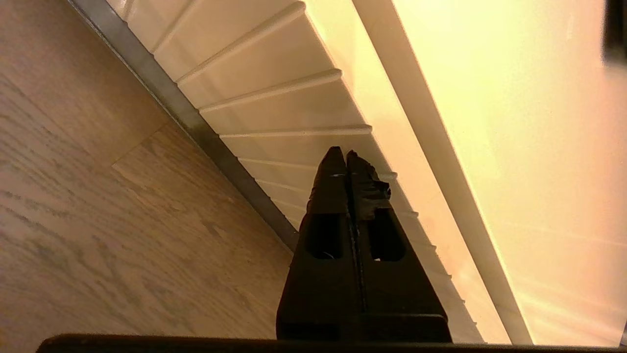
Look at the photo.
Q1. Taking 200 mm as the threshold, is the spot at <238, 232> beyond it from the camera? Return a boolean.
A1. True

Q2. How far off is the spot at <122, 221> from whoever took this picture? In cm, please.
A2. Approximately 43.5 cm

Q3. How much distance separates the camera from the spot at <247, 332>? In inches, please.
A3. Approximately 22.2 in

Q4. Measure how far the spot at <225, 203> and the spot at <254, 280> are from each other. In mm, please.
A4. Approximately 153 mm

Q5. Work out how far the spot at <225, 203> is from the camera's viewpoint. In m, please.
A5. Approximately 0.522 m

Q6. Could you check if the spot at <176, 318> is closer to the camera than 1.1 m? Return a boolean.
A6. True

